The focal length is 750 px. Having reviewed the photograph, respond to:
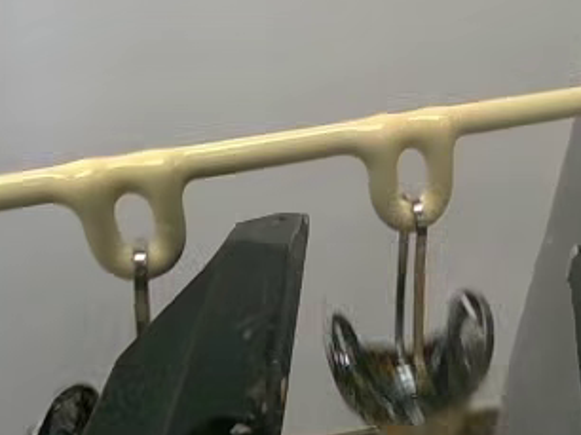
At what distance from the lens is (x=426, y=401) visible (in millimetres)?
118

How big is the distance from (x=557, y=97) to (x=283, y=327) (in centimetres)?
8.4

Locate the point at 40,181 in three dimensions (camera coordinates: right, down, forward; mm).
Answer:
(-37, -6, 116)

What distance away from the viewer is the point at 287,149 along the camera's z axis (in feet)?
0.398

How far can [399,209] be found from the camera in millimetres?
139

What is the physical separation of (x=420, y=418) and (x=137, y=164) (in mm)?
60

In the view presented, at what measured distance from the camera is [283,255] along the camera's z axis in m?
0.087

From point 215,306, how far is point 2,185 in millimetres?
52

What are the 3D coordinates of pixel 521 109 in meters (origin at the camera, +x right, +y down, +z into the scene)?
(0.042, -0.020, 0.131)

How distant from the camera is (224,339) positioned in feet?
0.242

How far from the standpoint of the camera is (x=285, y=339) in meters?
0.077

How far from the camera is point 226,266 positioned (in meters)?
0.085

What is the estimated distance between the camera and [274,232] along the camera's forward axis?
94 millimetres

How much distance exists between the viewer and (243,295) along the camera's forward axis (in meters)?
0.080

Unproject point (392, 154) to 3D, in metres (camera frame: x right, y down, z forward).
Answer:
(0.017, -0.010, 0.121)

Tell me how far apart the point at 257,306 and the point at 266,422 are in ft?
0.046
